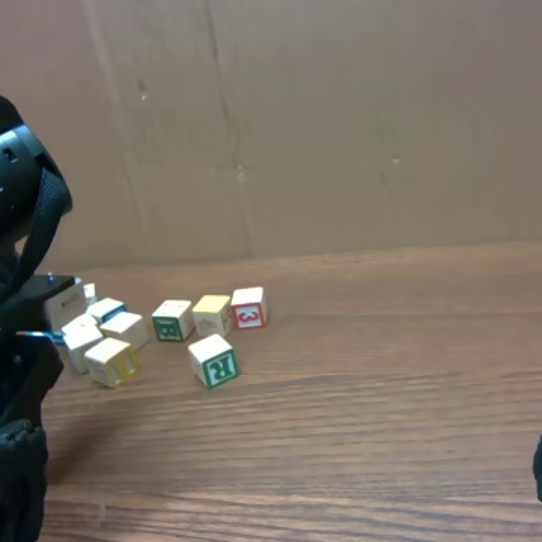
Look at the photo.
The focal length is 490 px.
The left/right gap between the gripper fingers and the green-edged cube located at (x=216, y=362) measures 7.4cm to the left.
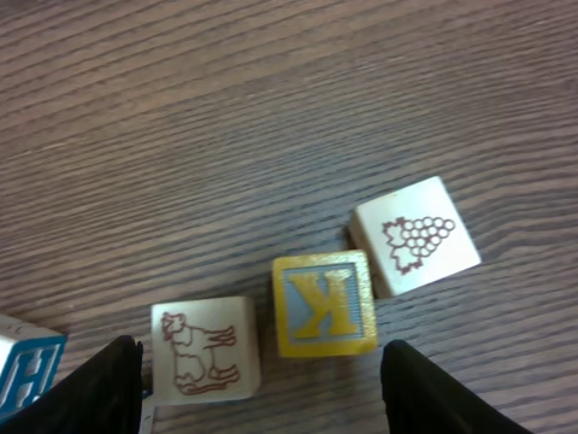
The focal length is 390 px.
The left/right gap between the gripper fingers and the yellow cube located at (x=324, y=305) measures 1.6cm to the right.
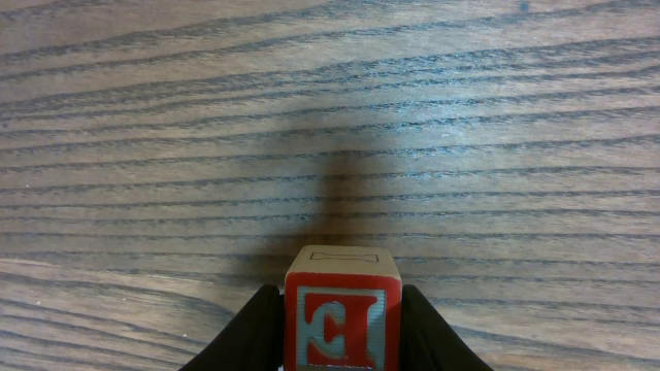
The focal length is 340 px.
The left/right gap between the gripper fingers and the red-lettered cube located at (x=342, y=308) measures 0.4cm to the right.
